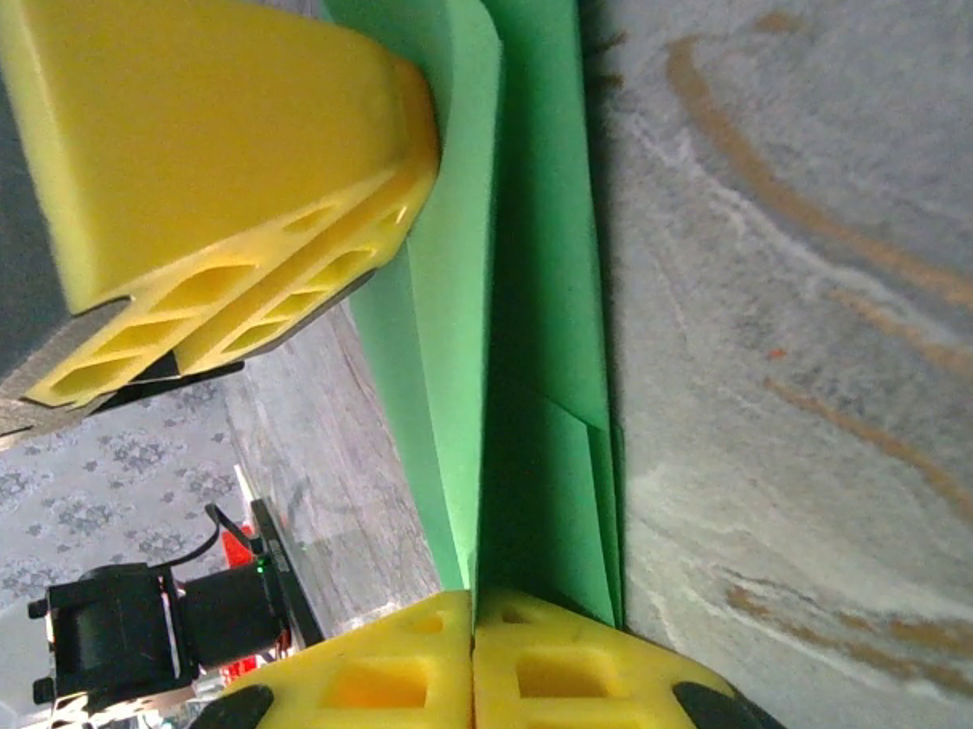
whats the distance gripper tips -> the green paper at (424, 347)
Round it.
4 cm
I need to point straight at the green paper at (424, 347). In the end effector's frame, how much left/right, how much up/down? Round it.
left by 1 cm, then up by 3 cm
